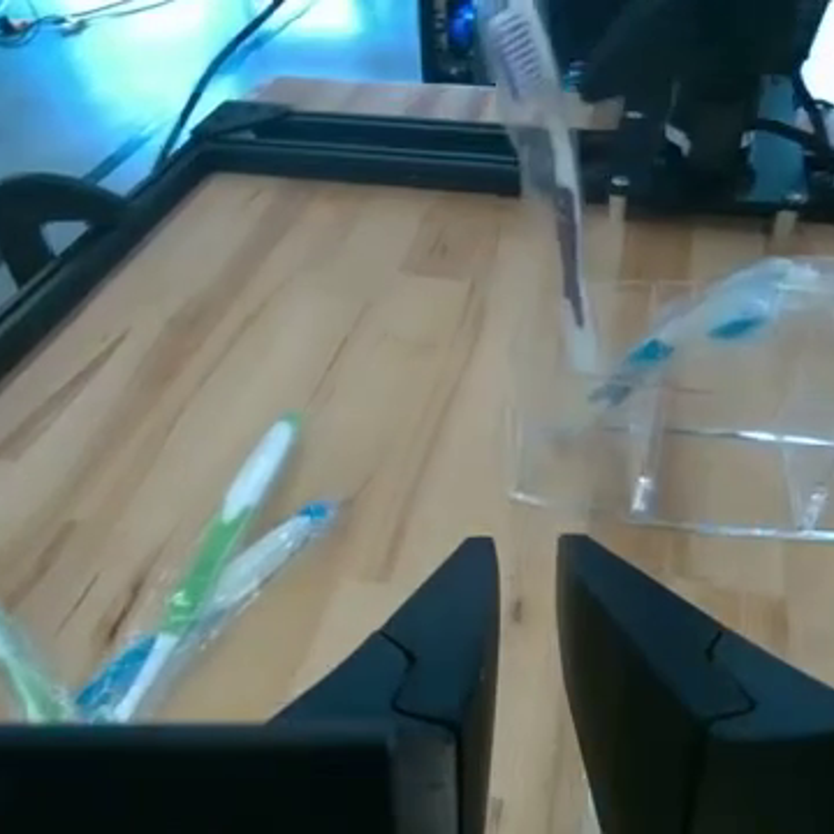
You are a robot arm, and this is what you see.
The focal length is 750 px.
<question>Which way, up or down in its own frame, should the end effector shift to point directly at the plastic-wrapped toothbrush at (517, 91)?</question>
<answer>Up</answer>
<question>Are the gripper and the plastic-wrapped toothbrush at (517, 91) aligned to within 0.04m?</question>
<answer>Nope</answer>
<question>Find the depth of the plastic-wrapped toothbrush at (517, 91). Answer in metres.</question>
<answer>About 0.246m</answer>
